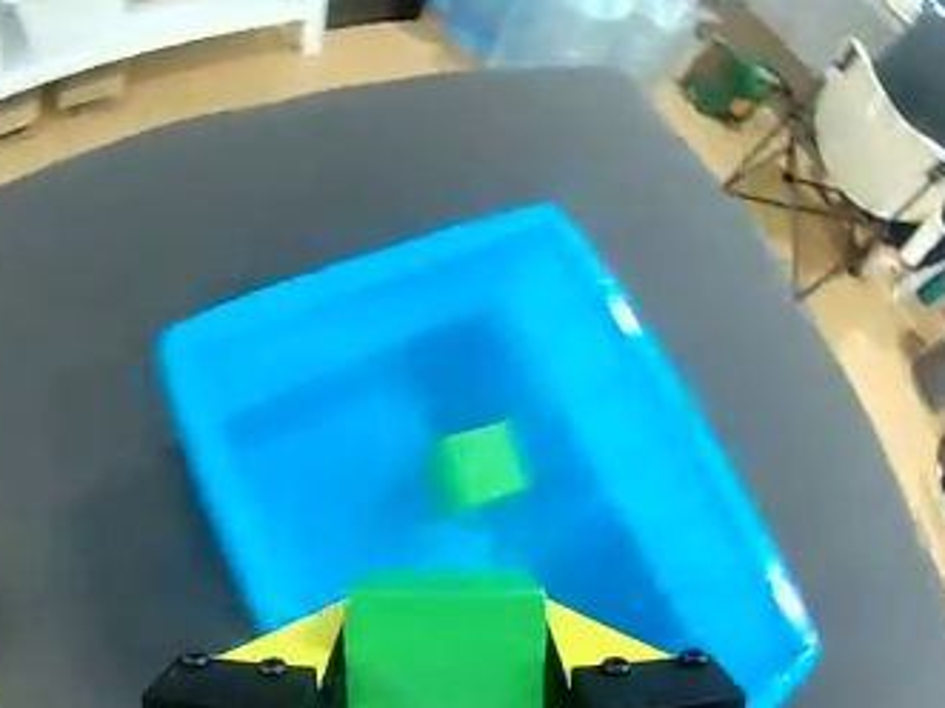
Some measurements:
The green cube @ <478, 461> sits 0.23 meters from the camera.
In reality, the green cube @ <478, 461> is 0.03 meters wide.
